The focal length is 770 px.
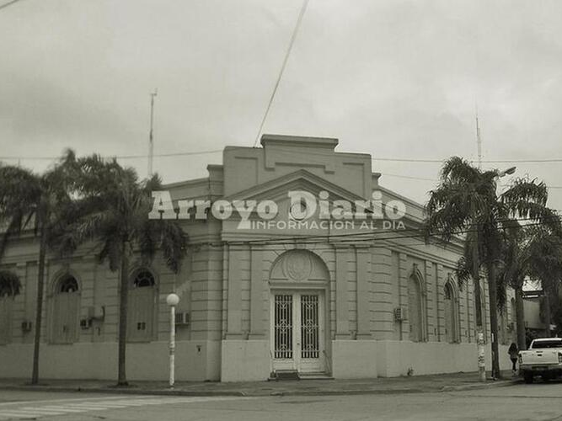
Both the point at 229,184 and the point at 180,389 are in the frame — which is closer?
the point at 180,389

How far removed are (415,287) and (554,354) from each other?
757 centimetres

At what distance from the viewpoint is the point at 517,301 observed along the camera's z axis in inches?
1422

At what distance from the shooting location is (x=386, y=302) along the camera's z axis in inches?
1181

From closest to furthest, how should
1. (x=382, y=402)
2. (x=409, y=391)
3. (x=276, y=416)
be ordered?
(x=276, y=416)
(x=382, y=402)
(x=409, y=391)

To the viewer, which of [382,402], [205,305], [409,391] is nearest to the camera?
[382,402]

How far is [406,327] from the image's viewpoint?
31.7m

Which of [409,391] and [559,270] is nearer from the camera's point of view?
[409,391]

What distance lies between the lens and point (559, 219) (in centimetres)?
2999

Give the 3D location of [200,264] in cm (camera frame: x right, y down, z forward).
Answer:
(-303, 206, 2900)

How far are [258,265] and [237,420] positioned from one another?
45.4 feet

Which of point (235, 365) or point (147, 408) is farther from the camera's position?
point (235, 365)

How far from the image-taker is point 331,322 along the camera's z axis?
28885 millimetres

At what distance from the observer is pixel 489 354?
38.8 metres

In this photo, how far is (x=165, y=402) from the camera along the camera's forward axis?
20282mm

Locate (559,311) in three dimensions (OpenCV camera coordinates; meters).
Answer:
(21.89, 7.93, 60.42)

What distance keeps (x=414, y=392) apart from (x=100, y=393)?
10.2 meters

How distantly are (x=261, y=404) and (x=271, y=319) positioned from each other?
957 centimetres

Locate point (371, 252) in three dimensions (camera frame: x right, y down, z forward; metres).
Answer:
(3.56, 1.63, 29.99)

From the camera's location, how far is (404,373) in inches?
1221

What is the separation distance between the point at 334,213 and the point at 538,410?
47.5ft

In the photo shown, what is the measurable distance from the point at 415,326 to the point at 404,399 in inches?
530

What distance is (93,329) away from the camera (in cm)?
3162
